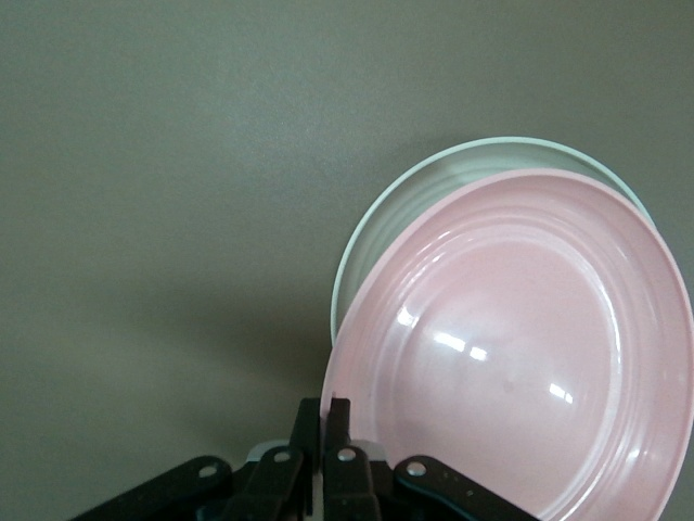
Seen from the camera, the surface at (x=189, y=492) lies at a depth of 4.0 in.
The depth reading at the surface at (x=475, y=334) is 7.3 in.
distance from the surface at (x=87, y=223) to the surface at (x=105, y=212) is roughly 0.5 in
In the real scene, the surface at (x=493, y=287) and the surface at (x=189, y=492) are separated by 5.4 in, point to point.
